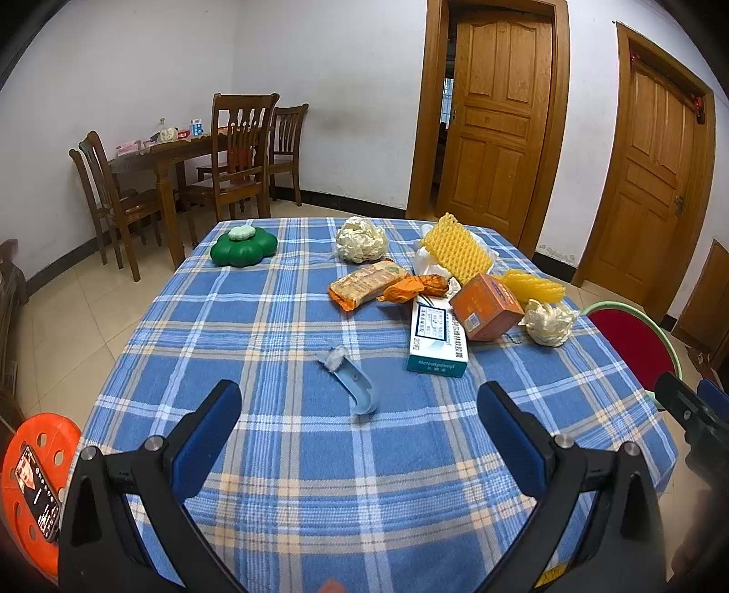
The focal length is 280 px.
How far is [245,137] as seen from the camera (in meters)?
1.196

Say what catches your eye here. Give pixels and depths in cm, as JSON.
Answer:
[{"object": "orange snack wrapper", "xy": [367, 285], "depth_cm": 29.1}, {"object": "blue plaid tablecloth", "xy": [274, 456], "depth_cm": 15.4}, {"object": "orange box", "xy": [486, 307], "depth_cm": 22.3}, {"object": "crumpled cream paper ball", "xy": [362, 238], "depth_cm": 34.3}]

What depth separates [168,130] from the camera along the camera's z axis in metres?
1.065

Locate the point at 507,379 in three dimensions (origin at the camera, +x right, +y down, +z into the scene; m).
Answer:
(0.129, 0.069, 0.217)

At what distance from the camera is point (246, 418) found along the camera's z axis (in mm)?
174

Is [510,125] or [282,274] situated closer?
[282,274]

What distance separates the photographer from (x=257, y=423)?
0.568ft

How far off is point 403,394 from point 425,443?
4.4 centimetres

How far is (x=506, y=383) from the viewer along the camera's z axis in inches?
8.38

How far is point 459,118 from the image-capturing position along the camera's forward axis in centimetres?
177.8

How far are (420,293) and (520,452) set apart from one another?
0.222 m

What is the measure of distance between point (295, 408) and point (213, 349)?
9.9cm

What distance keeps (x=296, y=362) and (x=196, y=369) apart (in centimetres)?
8.9

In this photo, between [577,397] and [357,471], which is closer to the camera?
[357,471]

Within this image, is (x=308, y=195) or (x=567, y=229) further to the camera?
(x=308, y=195)

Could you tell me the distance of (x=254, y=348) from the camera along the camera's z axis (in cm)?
23.1

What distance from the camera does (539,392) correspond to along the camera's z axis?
203 millimetres

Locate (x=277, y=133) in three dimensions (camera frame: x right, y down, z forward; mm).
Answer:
(-762, -1514, 2125)
